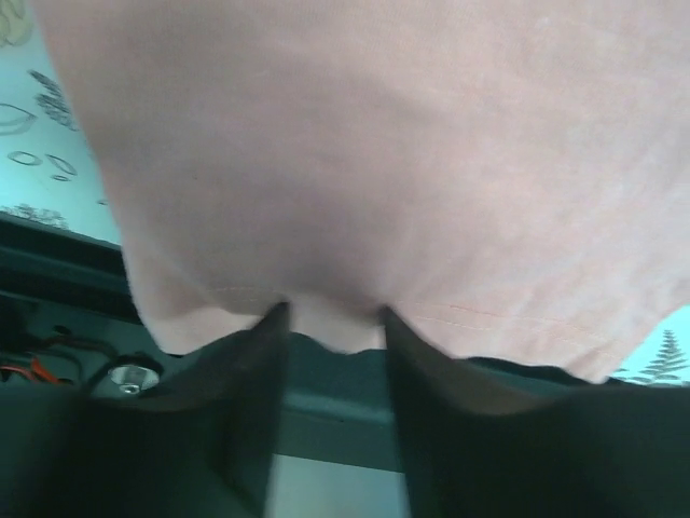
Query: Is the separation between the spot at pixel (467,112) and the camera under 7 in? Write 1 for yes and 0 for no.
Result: 1
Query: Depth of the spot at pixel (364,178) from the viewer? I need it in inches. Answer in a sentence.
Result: In this image, the depth of the spot at pixel (364,178) is roughly 4.3 in.
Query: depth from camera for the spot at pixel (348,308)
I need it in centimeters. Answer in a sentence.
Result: Looking through the camera, the spot at pixel (348,308) is about 14.4 cm away.
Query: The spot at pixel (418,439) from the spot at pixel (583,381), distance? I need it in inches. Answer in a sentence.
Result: The direct distance between the spot at pixel (418,439) and the spot at pixel (583,381) works out to 5.7 in.
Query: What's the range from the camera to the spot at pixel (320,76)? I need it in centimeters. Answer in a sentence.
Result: Measured from the camera, the spot at pixel (320,76) is 9.2 cm away.
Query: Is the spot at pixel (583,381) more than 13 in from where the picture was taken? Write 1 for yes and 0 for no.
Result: 0
